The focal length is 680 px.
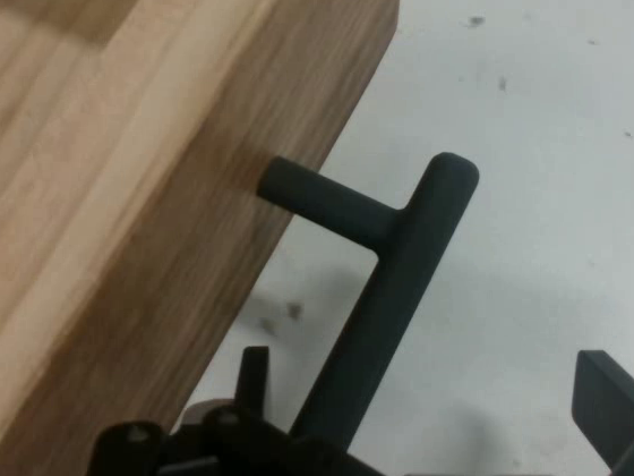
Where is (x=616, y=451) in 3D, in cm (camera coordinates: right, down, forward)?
(6.6, 4.7, 15.3)

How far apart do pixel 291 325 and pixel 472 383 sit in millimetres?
68

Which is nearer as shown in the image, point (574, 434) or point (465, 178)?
point (465, 178)

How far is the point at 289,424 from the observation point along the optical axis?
241 millimetres

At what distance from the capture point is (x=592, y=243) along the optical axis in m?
0.26

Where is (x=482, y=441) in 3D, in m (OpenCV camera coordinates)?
(0.056, 0.069, 0.235)

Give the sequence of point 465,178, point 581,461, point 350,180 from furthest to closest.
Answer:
1. point 350,180
2. point 581,461
3. point 465,178

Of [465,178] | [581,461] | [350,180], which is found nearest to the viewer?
[465,178]

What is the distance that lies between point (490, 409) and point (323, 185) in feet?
0.35

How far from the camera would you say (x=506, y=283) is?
254 mm

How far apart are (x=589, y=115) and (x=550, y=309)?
82 mm

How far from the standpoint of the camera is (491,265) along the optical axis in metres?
0.26

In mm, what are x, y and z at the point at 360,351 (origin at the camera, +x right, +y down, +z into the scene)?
(11, 29, 172)

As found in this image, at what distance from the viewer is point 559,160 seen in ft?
0.89

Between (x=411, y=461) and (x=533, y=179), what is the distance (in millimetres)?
116

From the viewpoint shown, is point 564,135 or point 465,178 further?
point 564,135

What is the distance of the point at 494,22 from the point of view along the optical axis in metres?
0.29

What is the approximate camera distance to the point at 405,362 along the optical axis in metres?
0.25

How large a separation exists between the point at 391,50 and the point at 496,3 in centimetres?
4.9

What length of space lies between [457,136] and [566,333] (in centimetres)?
8.7

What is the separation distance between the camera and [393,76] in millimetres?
288

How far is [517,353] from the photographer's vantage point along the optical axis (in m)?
0.24
